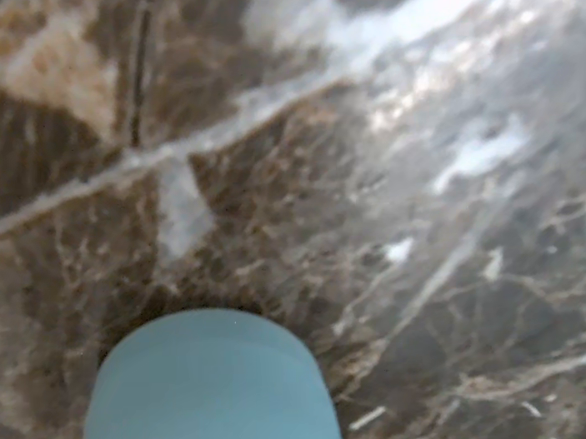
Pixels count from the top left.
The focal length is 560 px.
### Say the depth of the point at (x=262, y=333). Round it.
The point at (x=262, y=333) sits about 3 inches away.

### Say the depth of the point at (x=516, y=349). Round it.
I'd say 4 inches.

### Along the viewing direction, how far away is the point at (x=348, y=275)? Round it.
Around 4 inches.

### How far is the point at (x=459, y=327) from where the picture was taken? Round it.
Looks like 4 inches.

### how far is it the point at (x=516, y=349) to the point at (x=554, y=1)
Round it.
roughly 2 inches

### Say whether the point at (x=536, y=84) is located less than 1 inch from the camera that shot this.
No.

